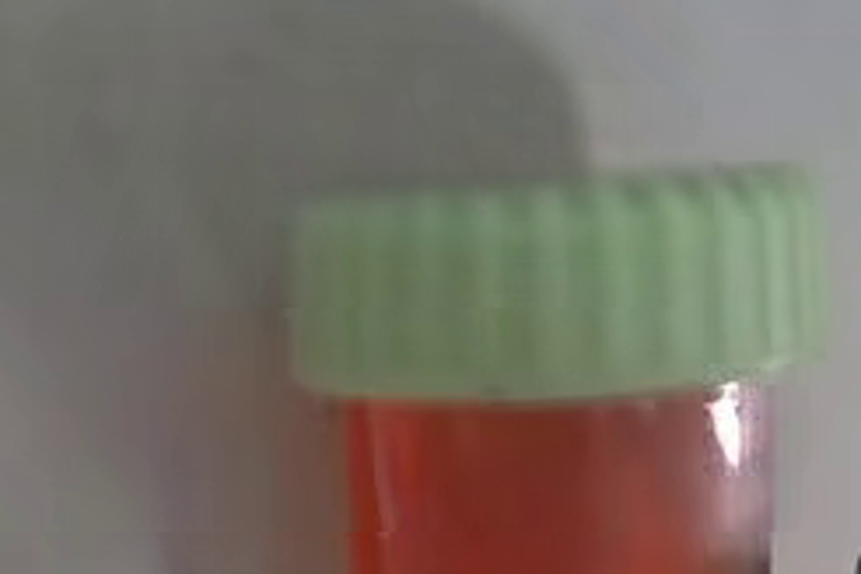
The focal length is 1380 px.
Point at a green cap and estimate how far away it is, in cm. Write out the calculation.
Position in the image: (649, 281)
Edges: (291, 313), (821, 268)
Apparent span = sqrt((821 - 291)^2 + (313 - 268)^2) = 532 px
Real span ≈ 3.6 cm
Depth = focal length * real span / apparent span = 1380 * 3.6 / 532 = 9.3 cm
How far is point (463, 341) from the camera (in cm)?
8.6
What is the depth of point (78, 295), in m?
0.102
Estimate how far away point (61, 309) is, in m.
0.101
